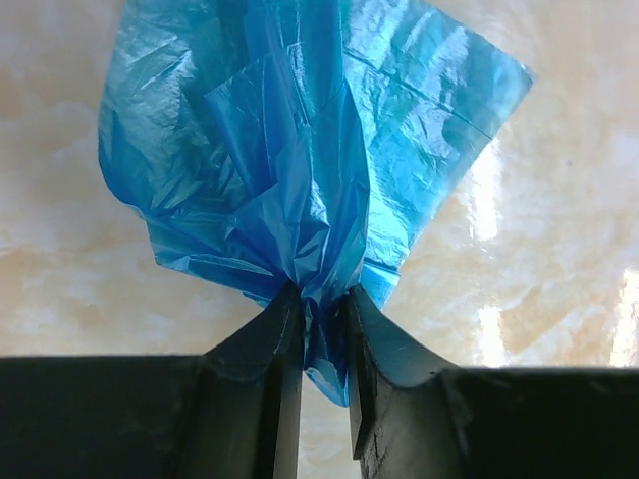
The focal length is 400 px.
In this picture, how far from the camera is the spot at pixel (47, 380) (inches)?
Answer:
1.3 in
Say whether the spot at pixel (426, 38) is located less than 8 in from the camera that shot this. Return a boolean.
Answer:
true
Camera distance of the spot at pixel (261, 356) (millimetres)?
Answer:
79 mm
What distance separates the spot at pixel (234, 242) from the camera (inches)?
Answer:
5.2 in
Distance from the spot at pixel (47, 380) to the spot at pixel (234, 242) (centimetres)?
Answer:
9.8 cm
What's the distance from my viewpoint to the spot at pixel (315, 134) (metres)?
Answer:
0.115 m
